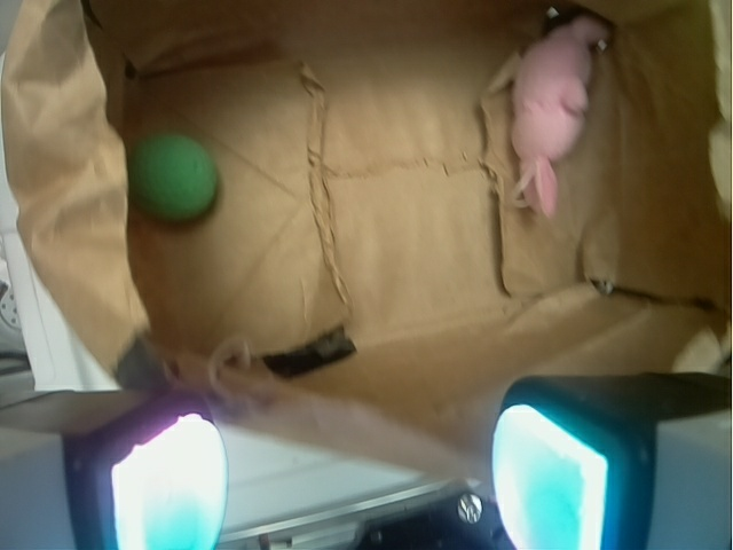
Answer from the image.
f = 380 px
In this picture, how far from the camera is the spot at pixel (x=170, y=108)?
0.195 m
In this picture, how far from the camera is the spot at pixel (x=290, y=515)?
0.199 m
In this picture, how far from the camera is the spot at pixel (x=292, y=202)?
0.208 m
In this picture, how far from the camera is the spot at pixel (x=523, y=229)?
0.229 m
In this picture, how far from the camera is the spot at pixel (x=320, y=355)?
0.208 m
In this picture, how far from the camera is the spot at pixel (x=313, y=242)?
0.211 m
